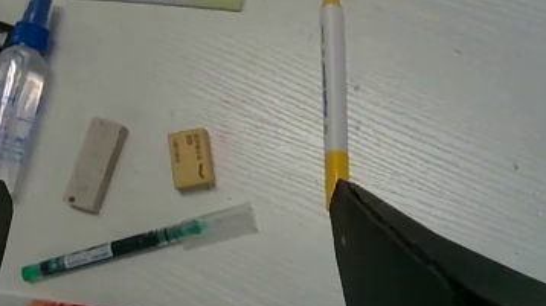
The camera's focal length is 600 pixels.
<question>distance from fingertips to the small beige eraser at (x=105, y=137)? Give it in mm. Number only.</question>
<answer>214</answer>
